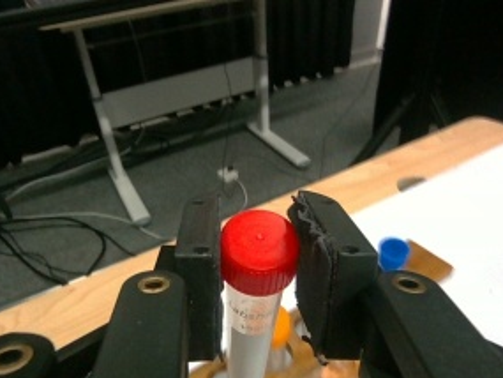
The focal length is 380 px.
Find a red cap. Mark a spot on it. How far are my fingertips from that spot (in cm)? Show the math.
Where the fingertips would meet: pixel (257, 234), depth ≈ 11.2 cm
Red cap: pixel (260, 237), depth ≈ 8.8 cm
Ahead = object depth - fingertip depth = 8.8 - 11.2 = -2.4 cm
Right of the fingertips ≈ -0.2 cm
Down from the fingertips ≈ -0.1 cm
Distance = sqrt(ahead^2 + right^2 + down^2) = sqrt((-2.4)^2 + (-0.2)^2 + (-0.1)^2) = 2.4 cm
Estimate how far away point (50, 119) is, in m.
1.935
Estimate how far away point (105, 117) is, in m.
1.538
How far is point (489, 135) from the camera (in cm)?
58.7
